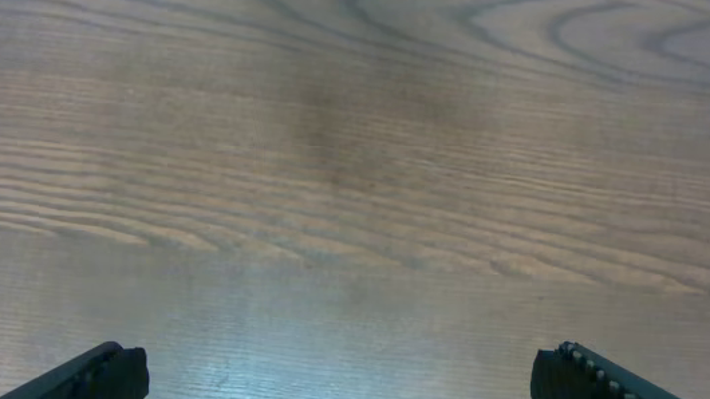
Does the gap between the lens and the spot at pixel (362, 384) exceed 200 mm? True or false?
true
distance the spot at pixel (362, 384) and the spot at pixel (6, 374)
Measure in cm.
29.1 cm
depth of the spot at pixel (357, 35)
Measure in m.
0.420 m
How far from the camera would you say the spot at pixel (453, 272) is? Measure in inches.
15.3 in
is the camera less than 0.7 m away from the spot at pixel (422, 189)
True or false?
true
